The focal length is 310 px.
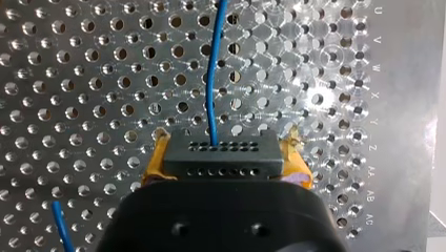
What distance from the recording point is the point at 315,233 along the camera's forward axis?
7.2 cm

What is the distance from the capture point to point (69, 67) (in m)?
0.23

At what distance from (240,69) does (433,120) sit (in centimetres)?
15.5

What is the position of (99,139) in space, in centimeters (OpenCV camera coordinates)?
(-9.2, 0.7, 23.7)

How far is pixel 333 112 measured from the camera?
0.24 metres

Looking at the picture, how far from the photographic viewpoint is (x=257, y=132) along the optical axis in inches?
9.49

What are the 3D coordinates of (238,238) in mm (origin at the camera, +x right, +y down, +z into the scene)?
(4, 24, 70)

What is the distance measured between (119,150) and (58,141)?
4.5cm

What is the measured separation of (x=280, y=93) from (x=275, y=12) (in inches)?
2.30

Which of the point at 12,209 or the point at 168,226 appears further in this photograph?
the point at 12,209

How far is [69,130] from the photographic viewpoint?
235mm

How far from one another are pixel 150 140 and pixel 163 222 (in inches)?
6.70

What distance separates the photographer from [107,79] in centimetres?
22.9

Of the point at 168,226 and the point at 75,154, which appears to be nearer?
the point at 168,226

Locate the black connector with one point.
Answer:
(221,158)

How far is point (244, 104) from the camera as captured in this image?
9.33 inches

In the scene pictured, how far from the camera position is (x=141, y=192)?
85mm

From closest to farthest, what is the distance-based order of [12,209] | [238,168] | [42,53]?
[238,168]
[42,53]
[12,209]
